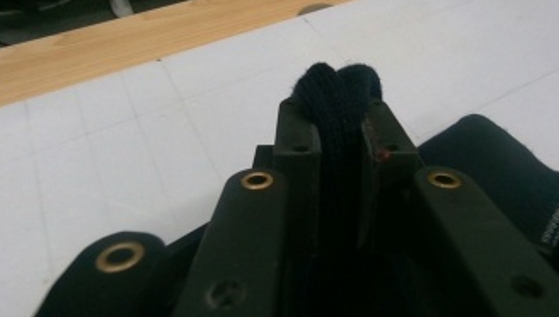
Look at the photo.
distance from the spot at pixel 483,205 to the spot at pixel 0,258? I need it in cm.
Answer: approx. 22 cm
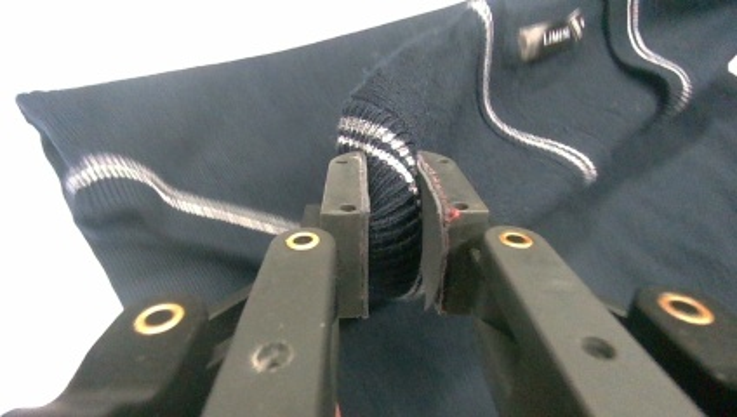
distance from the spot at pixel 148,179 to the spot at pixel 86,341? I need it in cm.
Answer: approx. 7 cm
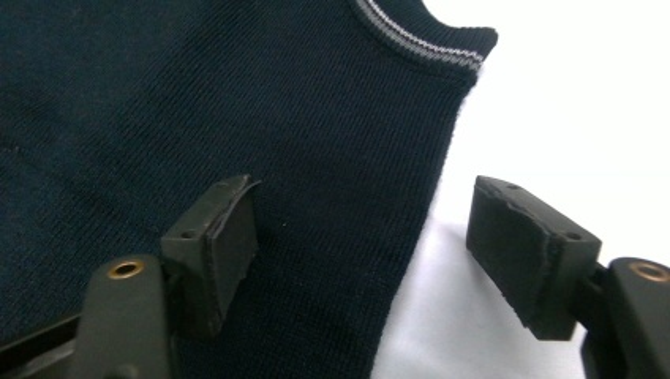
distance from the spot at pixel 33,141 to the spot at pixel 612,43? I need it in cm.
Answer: approx. 25 cm
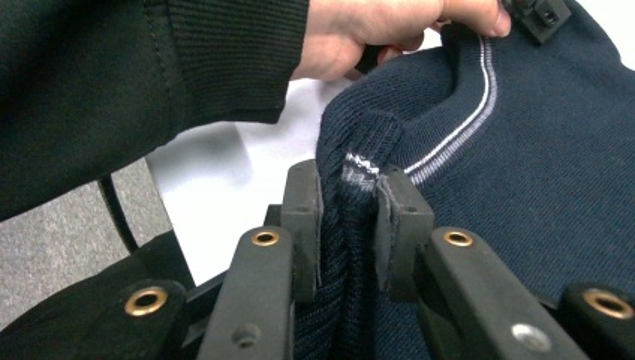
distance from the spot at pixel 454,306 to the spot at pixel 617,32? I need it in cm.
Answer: approx. 38 cm
